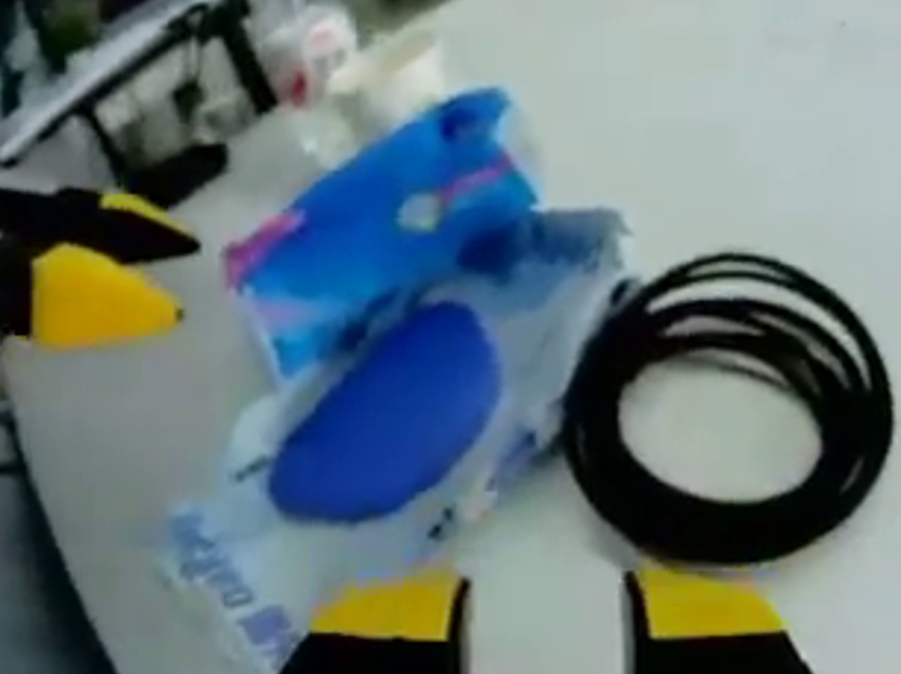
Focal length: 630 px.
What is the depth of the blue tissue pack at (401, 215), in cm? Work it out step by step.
Physical size: about 13.3 cm
Endpoints: (250, 325), (520, 130)
Apparent size = sqrt((520 - 250)^2 + (325 - 130)^2) = 333 px
Depth = focal length * physical size / apparent size = 630 * 13.3 / 333 = 25.2 cm
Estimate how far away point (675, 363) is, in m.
0.220
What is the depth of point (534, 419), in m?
0.196
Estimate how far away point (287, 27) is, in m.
0.330
